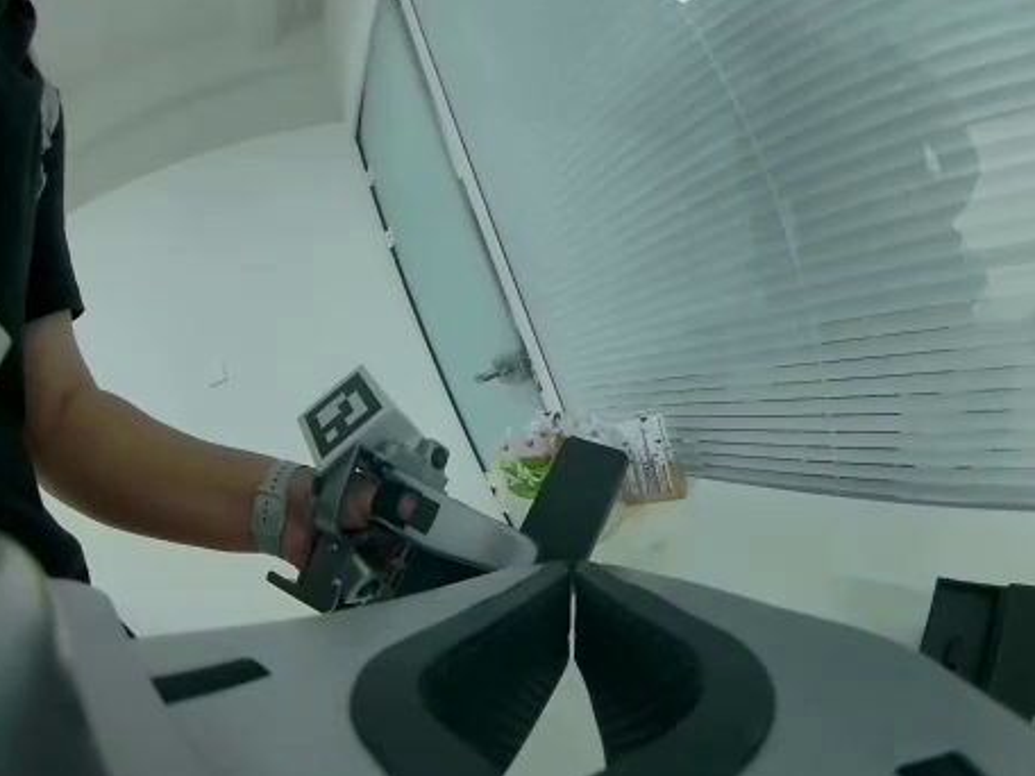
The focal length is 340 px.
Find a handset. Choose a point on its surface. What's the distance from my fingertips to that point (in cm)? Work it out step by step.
Where the fingertips would meet: at (548, 547), depth ≈ 10.7 cm
Handset: at (575, 488), depth ≈ 20.2 cm
Forward = object depth − fingertip depth = 20.2 − 10.7 = 9.5 cm
Right of the fingertips ≈ 1.0 cm
Down from the fingertips ≈ 0.9 cm
Straight-line distance = √(forward² + right² + down²) = √(9.5² + 1.0² + 0.9²) = 9.6 cm
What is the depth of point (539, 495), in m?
0.201
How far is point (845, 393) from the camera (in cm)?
33.4
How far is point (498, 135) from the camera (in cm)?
58.0
